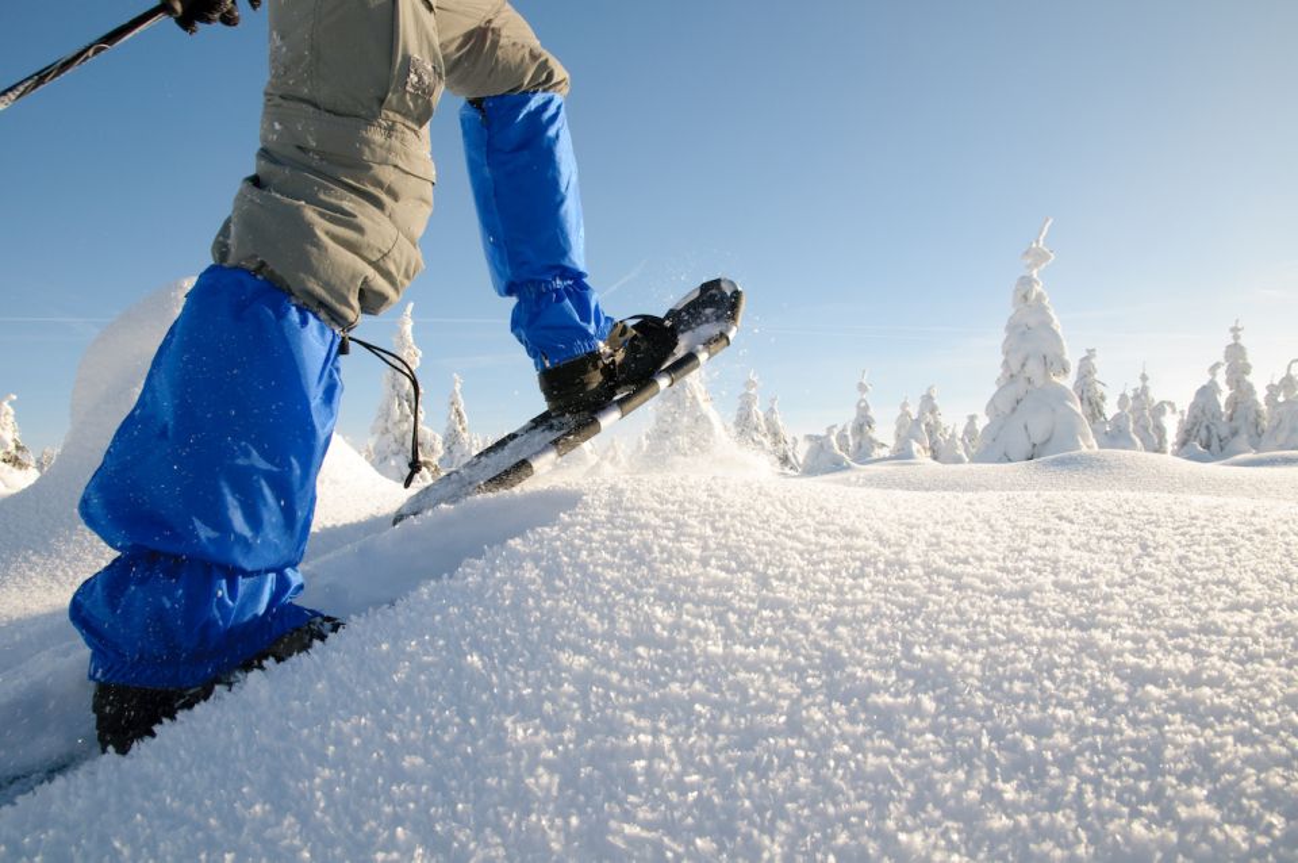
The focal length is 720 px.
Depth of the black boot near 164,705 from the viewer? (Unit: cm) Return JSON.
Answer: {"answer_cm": 72.9}
